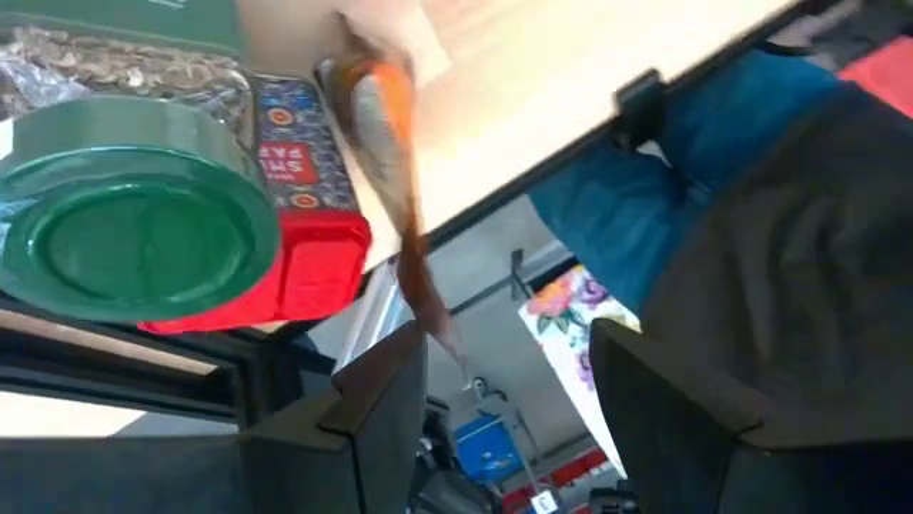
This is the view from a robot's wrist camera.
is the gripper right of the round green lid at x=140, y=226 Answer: yep
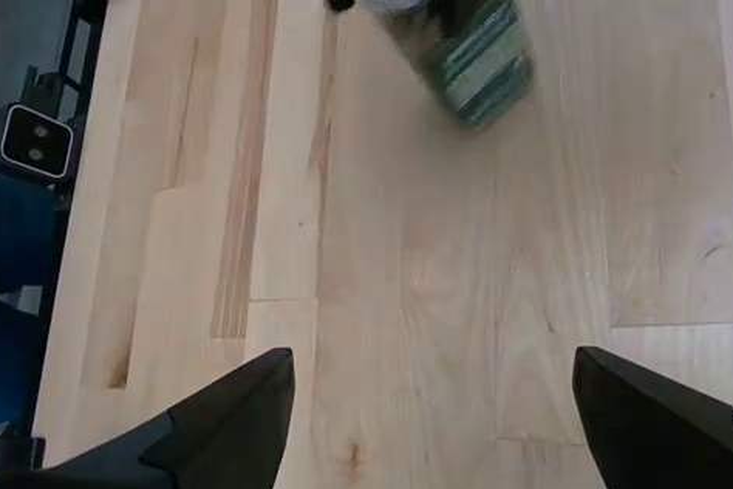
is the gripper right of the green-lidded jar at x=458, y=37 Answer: nope
